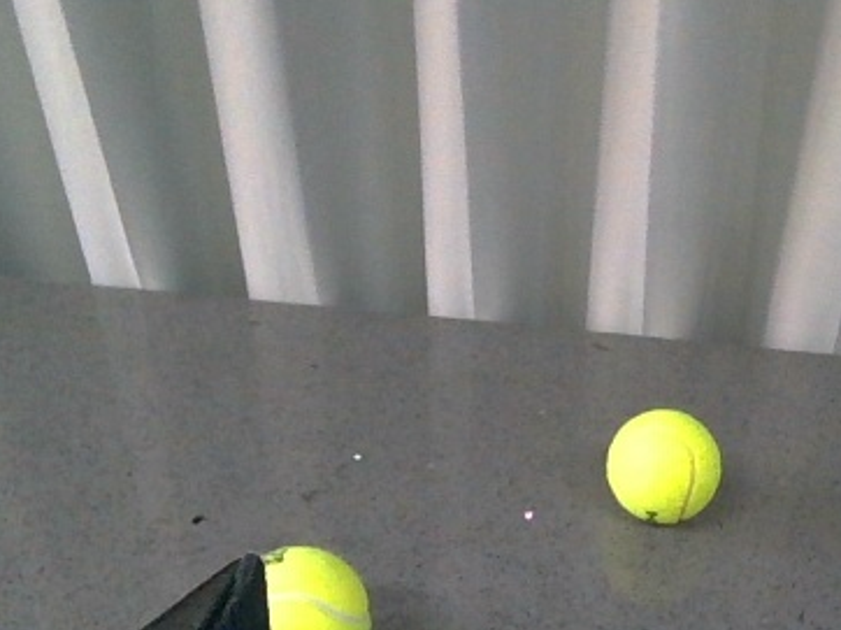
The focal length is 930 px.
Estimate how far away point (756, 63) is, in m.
0.655
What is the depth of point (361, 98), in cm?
69.8
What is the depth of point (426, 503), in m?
0.561
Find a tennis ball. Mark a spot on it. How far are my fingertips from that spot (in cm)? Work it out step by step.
Where the fingertips would meet: pixel (635, 597), depth ~ 10.2 cm
Tennis ball: pixel (660, 456), depth ~ 52.5 cm
Forward = object depth - fingertip depth = 52.5 - 10.2 = 42.3 cm
Right of the fingertips ~ 5.1 cm
Down from the fingertips ~ 1.0 cm
Distance = sqrt(forward**2 + right**2 + down**2) = sqrt(42.3**2 + 5.1**2 + 1.0**2) = 42.6 cm
